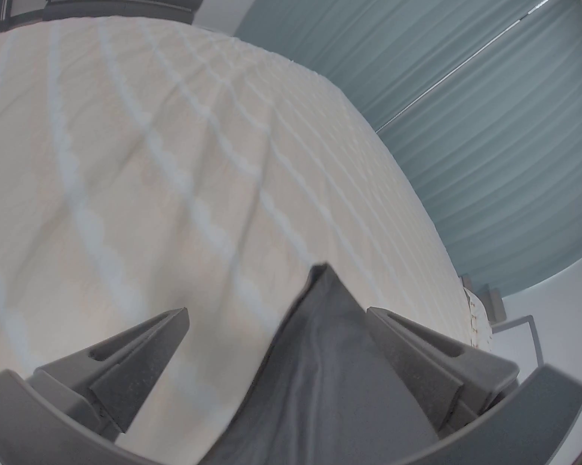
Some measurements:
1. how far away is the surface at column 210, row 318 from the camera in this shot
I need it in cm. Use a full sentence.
The distance between the lens and the surface at column 210, row 318 is 11.8 centimetres.
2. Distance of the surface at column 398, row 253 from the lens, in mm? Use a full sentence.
Looking through the camera, the surface at column 398, row 253 is about 385 millimetres away.
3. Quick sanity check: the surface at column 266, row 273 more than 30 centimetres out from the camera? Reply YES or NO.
NO
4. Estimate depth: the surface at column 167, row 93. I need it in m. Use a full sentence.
Along the camera's viewing axis, the surface at column 167, row 93 is 0.162 metres out.
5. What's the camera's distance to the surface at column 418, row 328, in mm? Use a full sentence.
In this image, the depth of the surface at column 418, row 328 is roughly 66 millimetres.
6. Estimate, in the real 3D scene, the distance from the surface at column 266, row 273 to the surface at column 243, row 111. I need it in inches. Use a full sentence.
A straight line from the surface at column 266, row 273 to the surface at column 243, row 111 would be 8.7 inches long.
